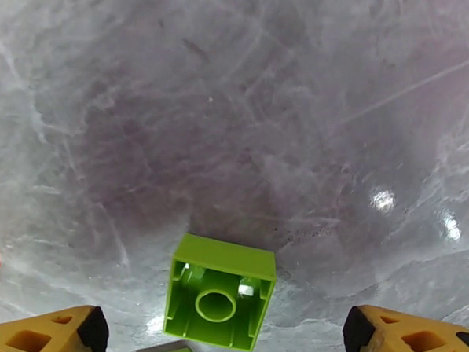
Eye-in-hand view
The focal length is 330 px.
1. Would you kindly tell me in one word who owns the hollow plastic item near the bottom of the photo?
Unknown
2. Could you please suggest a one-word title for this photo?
Brick
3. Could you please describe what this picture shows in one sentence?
A hollow green plastic toy brick with a round tube inside lies on a shiny grey marbled surface, with the orange-yellow and black fingers of a gripper at the lower corners.
4. Report fingertip-to-small square green brick @ (x=221, y=303) range.
approx 1.2 cm
